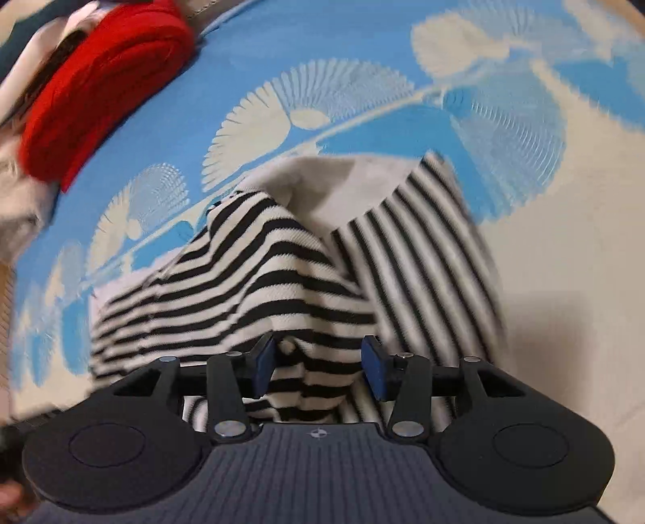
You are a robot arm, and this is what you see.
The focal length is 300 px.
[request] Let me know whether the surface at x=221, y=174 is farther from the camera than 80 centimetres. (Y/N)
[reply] N.
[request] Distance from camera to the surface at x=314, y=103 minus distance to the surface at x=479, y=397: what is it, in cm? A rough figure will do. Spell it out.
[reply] Twenty-five centimetres.
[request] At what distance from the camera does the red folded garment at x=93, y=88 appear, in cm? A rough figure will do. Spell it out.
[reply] Forty-four centimetres.
